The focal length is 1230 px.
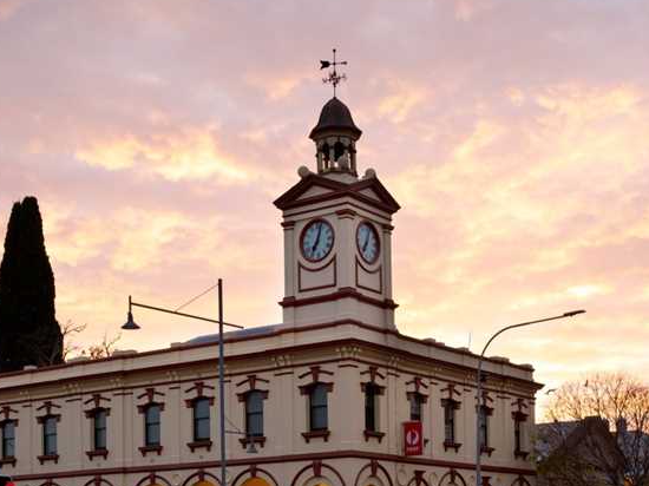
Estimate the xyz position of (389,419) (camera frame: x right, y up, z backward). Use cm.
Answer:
(264, -711, -4951)

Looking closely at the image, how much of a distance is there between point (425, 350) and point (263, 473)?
8795 mm

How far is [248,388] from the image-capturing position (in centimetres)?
5064

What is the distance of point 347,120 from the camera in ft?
170

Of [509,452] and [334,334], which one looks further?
[509,452]

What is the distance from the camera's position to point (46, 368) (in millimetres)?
58184

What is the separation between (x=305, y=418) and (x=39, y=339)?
32.7m

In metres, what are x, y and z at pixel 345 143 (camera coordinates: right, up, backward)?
(0.86, 4.14, -51.53)

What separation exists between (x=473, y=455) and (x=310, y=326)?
1138 cm

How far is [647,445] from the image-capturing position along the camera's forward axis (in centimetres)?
5646

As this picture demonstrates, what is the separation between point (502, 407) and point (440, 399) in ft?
19.7

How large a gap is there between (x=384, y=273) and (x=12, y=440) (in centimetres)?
2160

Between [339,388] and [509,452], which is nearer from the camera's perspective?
[339,388]

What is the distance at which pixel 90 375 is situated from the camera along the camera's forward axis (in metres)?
56.2

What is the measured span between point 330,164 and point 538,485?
20.3 m

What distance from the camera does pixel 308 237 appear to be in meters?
50.4

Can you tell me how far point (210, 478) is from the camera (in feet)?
169

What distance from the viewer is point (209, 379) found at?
51.8m

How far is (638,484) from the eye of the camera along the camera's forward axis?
5497 centimetres

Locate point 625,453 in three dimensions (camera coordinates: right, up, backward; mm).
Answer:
(14000, -9777, -56829)
